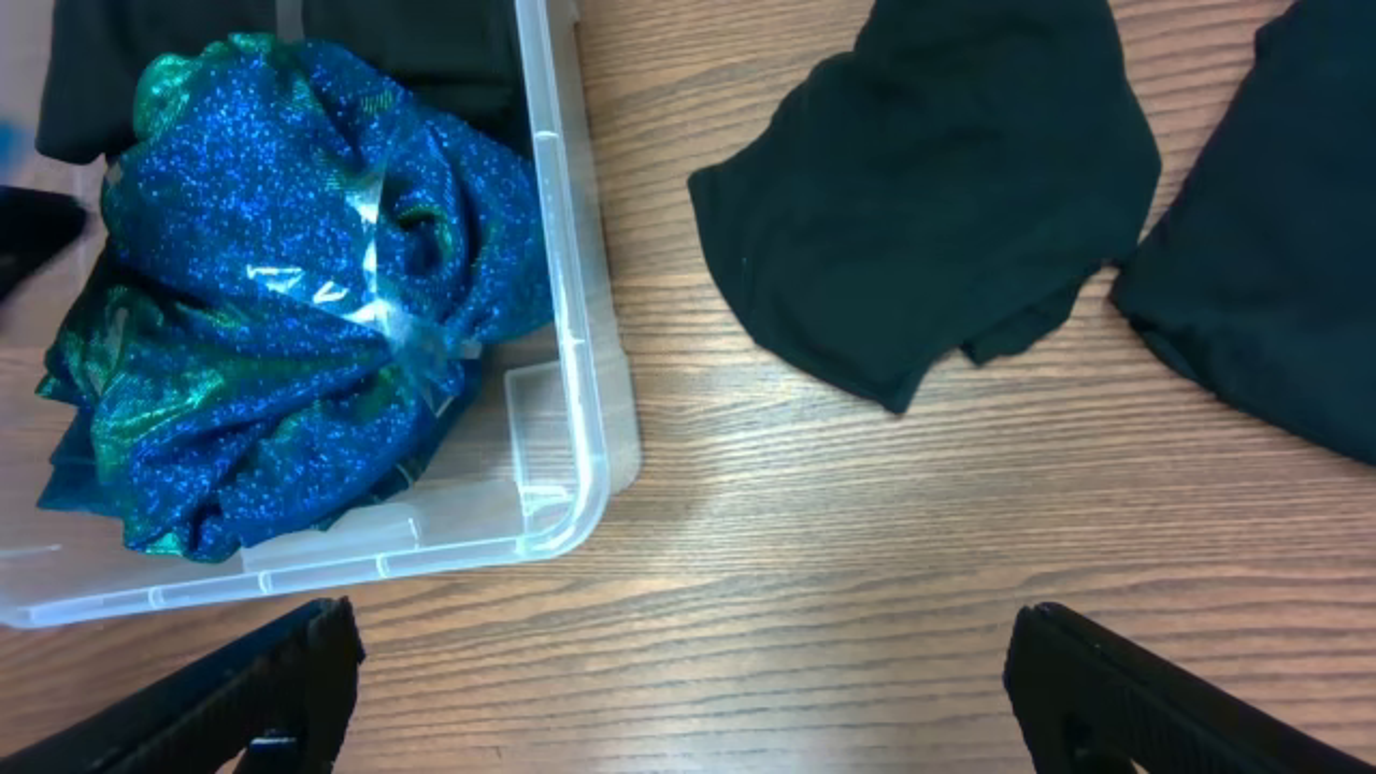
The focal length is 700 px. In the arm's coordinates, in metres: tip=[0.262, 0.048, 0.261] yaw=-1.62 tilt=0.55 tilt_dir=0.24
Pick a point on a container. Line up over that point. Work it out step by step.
Container: pixel (538, 459)
Where the gripper would land: (774, 502)
Offset right in the image ≈ -0.128 m
Offset up in the image ≈ 0.022 m
Image right, in the arm's axes = (cos(yaw), sin(yaw)) = (cos(-1.62), sin(-1.62)) = (-0.049, -0.999)
Image up, in the arm's axes = (-sin(yaw), cos(yaw)) = (0.999, -0.049)
Move = offset right * image right + offset up * image up = -0.128 * (-0.049, -0.999) + 0.022 * (0.999, -0.049) = (0.028, 0.127) m
Target = tip + move = (0.262, 0.048) + (0.028, 0.127) = (0.290, 0.175) m
Distance to move = sqrt(0.028^2 + 0.127^2) = 0.130 m
Lined up before the move (within 0.02 m)? 0.130 >= 0.02, so no
